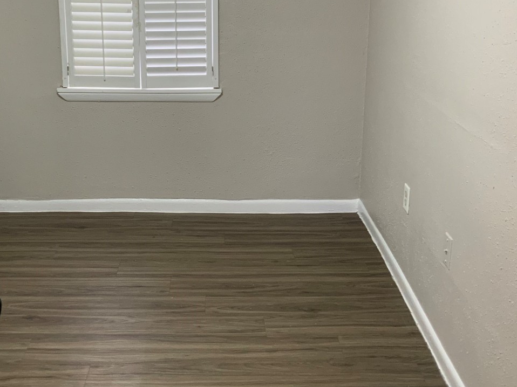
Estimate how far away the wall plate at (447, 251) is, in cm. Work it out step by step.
Edges: (449, 233), (445, 267)
Actual size ~ 12.6 cm
Apparent size = sqrt((449 - 445)**2 + (267 - 233)**2) = 34 px
Focal length ~ 690 px
Distance from the camera = focal length * actual size / apparent size = 690 * 12.6 / 34 = 255.7 cm
